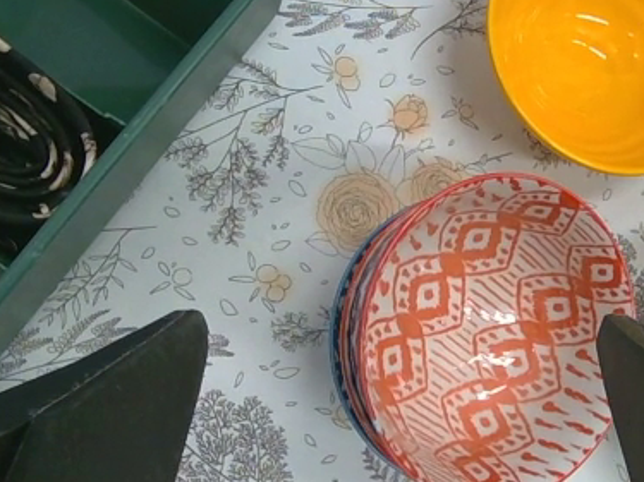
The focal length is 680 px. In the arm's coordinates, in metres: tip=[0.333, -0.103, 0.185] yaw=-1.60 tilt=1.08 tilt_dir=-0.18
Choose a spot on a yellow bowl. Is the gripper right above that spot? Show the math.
Yellow bowl: at (610, 31)
Where the gripper would land: (333, 343)
Gap right in the image ≈ 0.147 m
Gap up in the image ≈ 0.162 m
Image right, in the arm's axes = (cos(yaw), sin(yaw)) = (cos(-1.60), sin(-1.60)) = (-0.029, -1.000)
Image up, in the arm's axes = (-sin(yaw), cos(yaw)) = (1.000, -0.029)
Move = gap right × image right + gap up × image up = 0.147 × (-0.029, -1.000) + 0.162 × (1.000, -0.029) = (0.158, -0.152) m
Target = tip + move = (0.333, -0.103) + (0.158, -0.152) = (0.491, -0.255) m
Length of the move = √(0.158² + (-0.152)²) = 0.219 m
Lined up (within 0.02 m)? 0.219 ≥ 0.02, so no
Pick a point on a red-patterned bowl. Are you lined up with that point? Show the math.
Red-patterned bowl: at (495, 289)
Where the gripper would land: (333, 343)
Gap right in the image ≈ 0.074 m
Gap up in the image ≈ 0.025 m
Image right, in the arm's axes = (cos(yaw), sin(yaw)) = (cos(-1.60), sin(-1.60)) = (-0.029, -1.000)
Image up, in the arm's axes = (-sin(yaw), cos(yaw)) = (1.000, -0.029)
Move = gap right × image right + gap up × image up = 0.074 × (-0.029, -1.000) + 0.025 × (1.000, -0.029) = (0.023, -0.075) m
Target = tip + move = (0.333, -0.103) + (0.023, -0.075) = (0.356, -0.178) m
Length of the move = √(0.023² + (-0.075)²) = 0.078 m
Lined up (within 0.02 m)? 0.078 ≥ 0.02, so no
